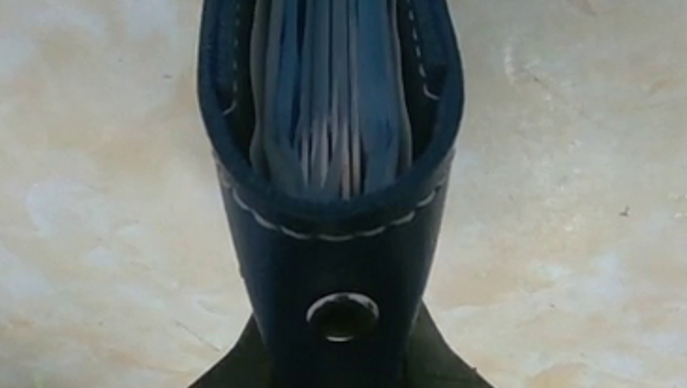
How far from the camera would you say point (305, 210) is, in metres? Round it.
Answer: About 0.07 m.
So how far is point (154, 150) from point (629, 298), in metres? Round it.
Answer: About 0.12 m.
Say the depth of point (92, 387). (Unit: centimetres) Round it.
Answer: About 29 cm.
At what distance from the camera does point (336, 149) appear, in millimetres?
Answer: About 76 mm.
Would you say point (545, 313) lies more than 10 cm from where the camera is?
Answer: Yes.
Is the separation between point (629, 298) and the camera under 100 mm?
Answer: No.
